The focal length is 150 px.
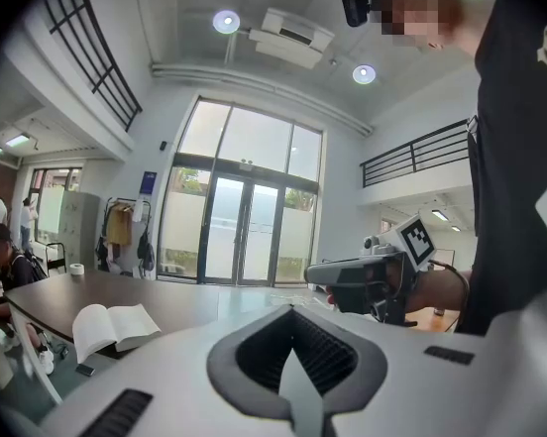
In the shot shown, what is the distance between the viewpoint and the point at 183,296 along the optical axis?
0.83 metres

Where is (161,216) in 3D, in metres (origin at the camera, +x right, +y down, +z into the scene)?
(-2.435, -0.078, 2.897)

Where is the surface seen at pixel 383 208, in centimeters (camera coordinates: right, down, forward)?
(349.9, -37.5, 404.4)

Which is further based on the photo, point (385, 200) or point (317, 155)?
point (317, 155)

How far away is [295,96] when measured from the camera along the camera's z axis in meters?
3.36

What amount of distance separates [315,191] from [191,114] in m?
3.82

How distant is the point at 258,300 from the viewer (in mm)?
2566

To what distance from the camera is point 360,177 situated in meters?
3.93

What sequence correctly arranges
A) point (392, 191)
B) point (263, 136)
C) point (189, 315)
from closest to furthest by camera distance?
1. point (189, 315)
2. point (392, 191)
3. point (263, 136)

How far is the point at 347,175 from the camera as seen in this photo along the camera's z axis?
3.84m

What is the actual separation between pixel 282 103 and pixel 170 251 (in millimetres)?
4593

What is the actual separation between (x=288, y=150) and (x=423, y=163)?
10.631ft

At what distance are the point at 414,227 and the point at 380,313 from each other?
13.1 cm

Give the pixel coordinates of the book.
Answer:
[114, 326]

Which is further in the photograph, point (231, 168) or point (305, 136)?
point (305, 136)

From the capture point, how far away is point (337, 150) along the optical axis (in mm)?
3862

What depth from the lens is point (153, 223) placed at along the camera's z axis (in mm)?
2589

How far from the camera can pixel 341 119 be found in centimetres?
370.4
